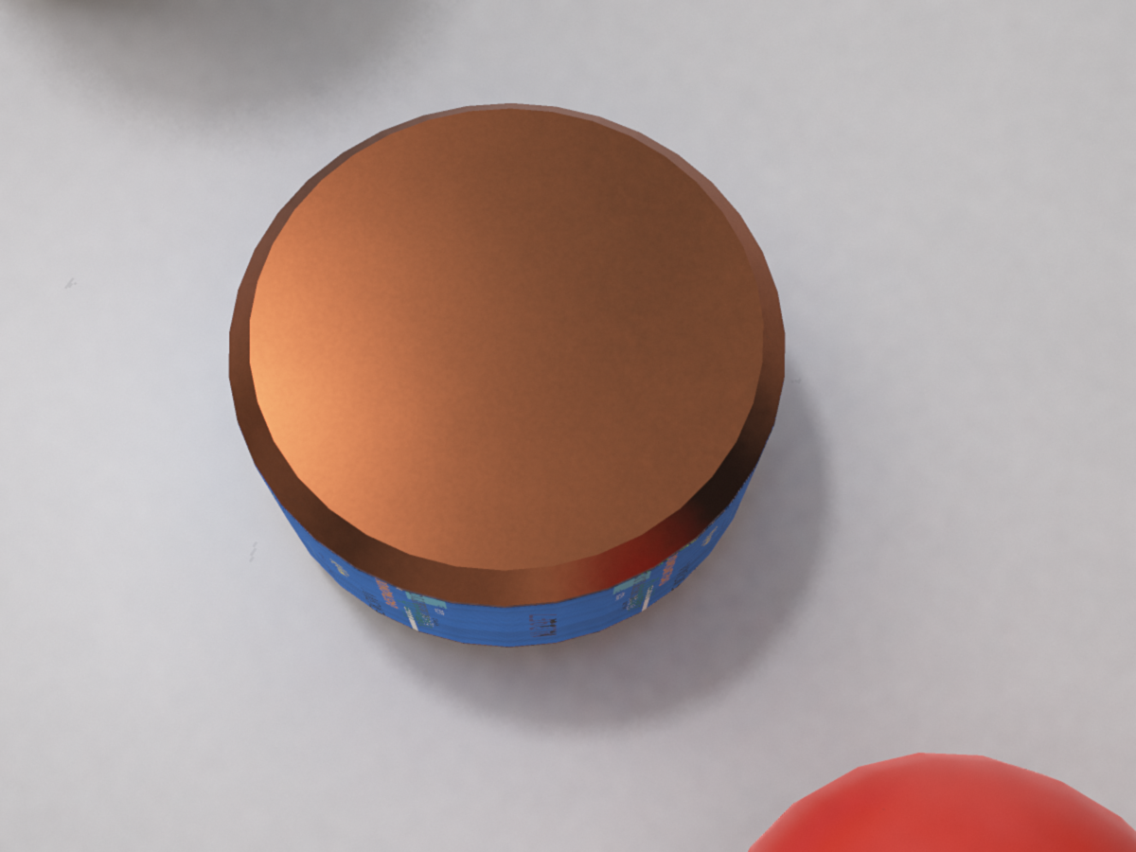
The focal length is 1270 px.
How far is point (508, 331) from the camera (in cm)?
19.0
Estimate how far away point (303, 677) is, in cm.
20.5
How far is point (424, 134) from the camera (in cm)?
20.3
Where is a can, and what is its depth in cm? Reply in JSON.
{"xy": [507, 370], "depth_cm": 18.8}
